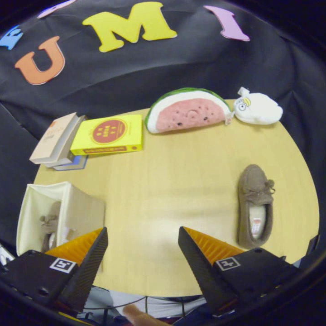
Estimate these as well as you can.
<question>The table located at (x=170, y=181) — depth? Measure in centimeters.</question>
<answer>Depth: 40.6 cm.</answer>
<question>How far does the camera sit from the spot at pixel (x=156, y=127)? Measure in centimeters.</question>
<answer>Approximately 48.4 cm.</answer>
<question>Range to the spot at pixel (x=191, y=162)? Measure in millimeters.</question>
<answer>437 mm from the camera.</answer>
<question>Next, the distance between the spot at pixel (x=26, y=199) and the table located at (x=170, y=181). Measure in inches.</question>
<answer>About 17.3 in.</answer>
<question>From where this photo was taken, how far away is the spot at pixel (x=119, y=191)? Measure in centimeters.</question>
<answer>40.3 cm or so.</answer>
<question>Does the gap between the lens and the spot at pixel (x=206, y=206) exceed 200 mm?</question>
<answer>Yep</answer>
